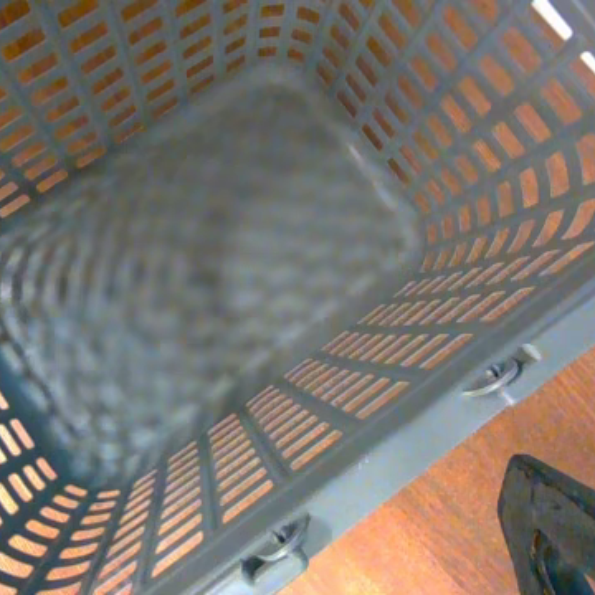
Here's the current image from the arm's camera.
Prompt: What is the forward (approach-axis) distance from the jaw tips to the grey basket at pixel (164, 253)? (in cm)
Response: 35.1

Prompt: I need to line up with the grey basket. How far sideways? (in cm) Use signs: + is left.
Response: 6.5

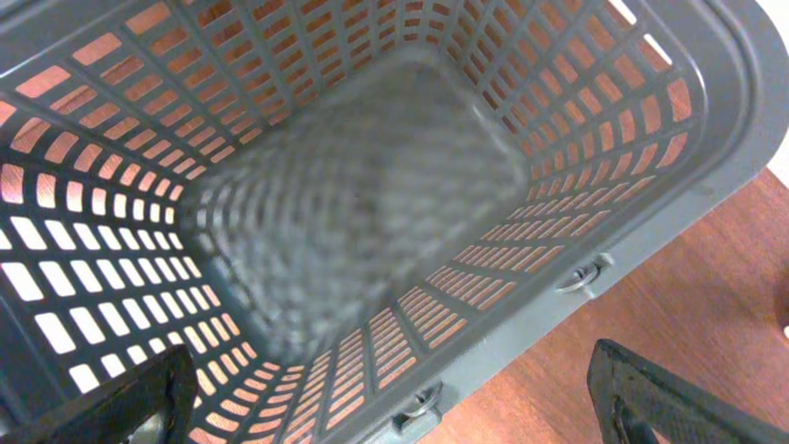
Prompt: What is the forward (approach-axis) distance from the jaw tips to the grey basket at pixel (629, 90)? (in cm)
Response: 22.8

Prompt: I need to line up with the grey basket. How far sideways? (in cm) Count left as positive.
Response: -16.8

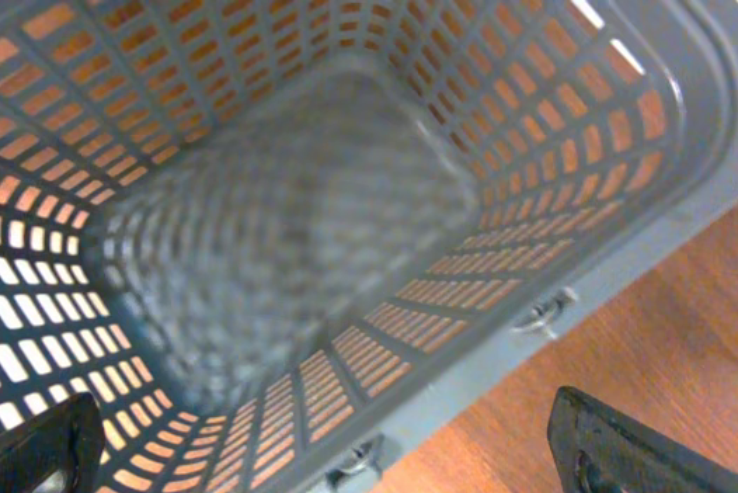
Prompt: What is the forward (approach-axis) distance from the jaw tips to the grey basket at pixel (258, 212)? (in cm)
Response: 35.2

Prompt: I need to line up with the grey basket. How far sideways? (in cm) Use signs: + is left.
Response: 7.1

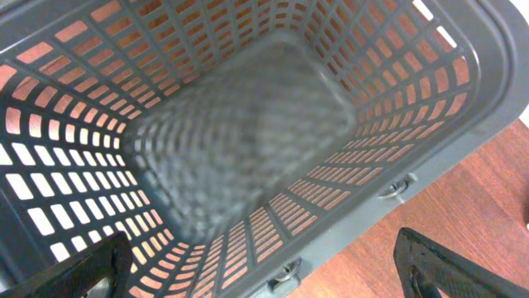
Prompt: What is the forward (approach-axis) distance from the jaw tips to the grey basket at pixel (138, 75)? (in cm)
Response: 28.8

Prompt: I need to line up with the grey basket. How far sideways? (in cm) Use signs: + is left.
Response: 16.8

